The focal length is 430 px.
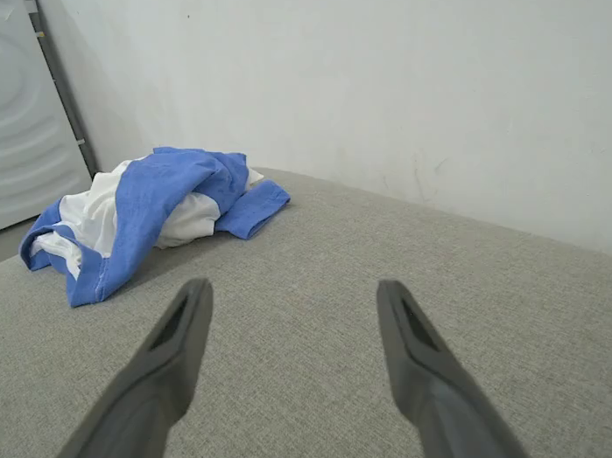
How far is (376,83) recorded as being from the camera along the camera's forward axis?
1.949ft

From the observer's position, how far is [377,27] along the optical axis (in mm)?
555

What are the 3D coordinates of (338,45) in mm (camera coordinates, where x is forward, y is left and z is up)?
(613, -45, 259)

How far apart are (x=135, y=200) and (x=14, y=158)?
1.349 metres

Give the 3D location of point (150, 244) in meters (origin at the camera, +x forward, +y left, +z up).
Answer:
(0.366, 0.133, -0.013)

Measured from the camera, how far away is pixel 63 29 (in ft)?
4.404

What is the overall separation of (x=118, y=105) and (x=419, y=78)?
1037mm

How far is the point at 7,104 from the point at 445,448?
5.522ft

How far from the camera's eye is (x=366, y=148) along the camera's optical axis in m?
0.659

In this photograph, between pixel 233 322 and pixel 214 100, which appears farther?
pixel 214 100

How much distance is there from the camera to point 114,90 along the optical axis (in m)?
1.265

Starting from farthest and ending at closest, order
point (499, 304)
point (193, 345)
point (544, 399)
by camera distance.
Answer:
point (499, 304) > point (544, 399) > point (193, 345)

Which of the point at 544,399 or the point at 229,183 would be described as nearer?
the point at 544,399

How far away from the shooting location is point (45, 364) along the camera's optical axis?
303mm

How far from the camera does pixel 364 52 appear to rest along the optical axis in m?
0.585

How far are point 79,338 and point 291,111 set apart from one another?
0.531 metres

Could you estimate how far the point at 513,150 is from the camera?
1.634 feet

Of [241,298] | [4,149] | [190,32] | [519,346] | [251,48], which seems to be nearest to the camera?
[519,346]

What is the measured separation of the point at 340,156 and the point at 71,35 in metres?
1.109

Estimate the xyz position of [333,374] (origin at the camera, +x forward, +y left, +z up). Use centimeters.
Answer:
(25.0, -1.6, -8.4)

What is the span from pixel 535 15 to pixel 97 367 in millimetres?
493

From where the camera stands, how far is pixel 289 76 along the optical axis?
27.89 inches

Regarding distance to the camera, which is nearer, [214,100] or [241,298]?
[241,298]
